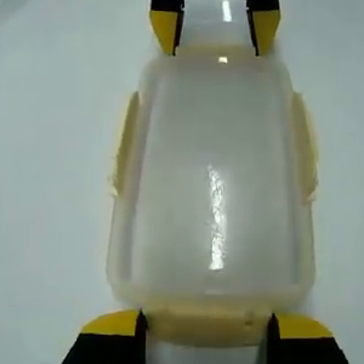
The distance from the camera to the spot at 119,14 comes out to 0.250 m.
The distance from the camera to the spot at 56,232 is 0.151 m.
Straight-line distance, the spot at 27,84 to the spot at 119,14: 0.131 m.
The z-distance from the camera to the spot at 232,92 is 0.172 m.
